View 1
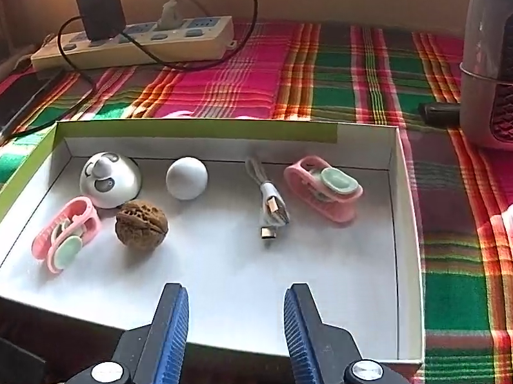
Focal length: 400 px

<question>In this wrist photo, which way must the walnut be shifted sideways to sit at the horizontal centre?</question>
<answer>right</answer>
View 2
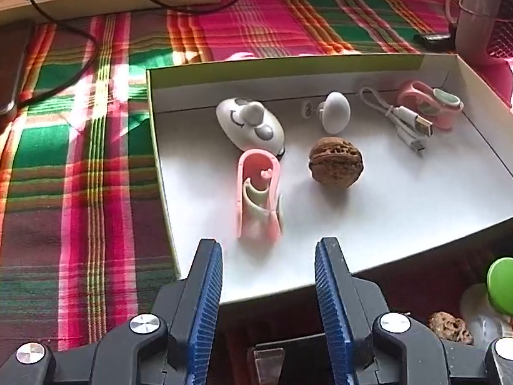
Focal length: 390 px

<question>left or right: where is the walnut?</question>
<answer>right</answer>
